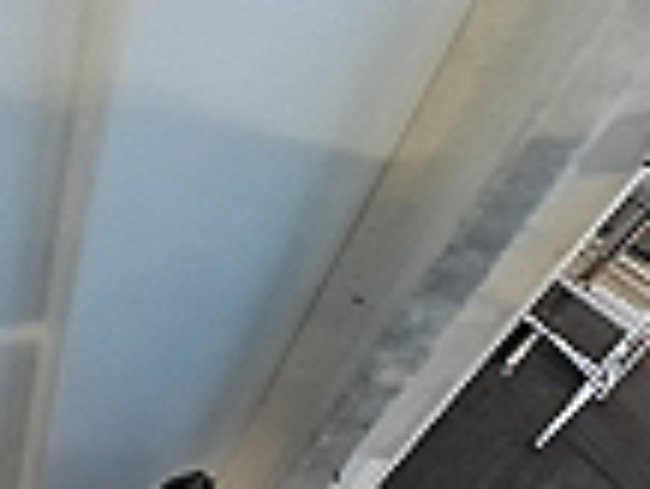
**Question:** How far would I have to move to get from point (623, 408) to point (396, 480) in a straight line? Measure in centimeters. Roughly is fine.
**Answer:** 114 centimeters

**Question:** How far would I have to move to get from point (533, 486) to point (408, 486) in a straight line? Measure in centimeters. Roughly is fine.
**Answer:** 41 centimeters

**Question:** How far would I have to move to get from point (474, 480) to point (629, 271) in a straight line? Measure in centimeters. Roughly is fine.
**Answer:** 107 centimeters

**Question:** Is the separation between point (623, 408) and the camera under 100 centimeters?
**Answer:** no

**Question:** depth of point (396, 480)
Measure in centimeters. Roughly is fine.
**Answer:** 135 centimeters

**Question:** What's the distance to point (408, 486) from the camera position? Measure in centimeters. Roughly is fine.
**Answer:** 136 centimeters

